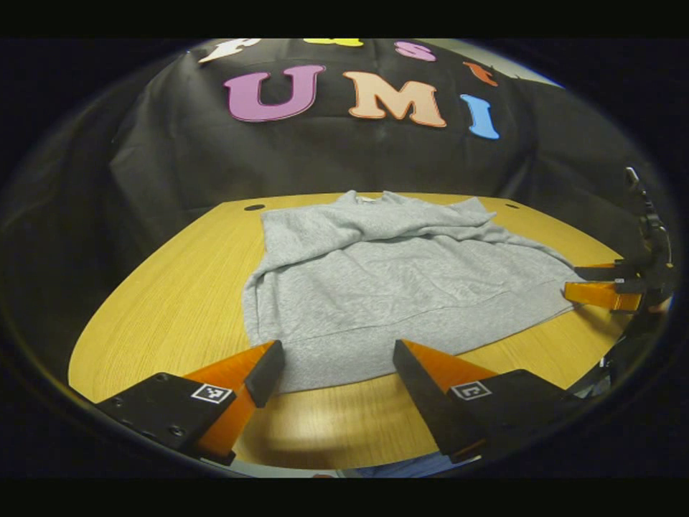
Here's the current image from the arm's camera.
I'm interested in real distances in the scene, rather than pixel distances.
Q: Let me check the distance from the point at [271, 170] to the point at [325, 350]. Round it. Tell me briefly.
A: Straight line: 62 centimeters.
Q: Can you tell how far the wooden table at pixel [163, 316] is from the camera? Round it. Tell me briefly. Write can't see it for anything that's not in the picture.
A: The wooden table at pixel [163, 316] sits about 17 centimeters away.
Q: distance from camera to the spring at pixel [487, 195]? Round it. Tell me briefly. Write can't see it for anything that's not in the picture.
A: can't see it
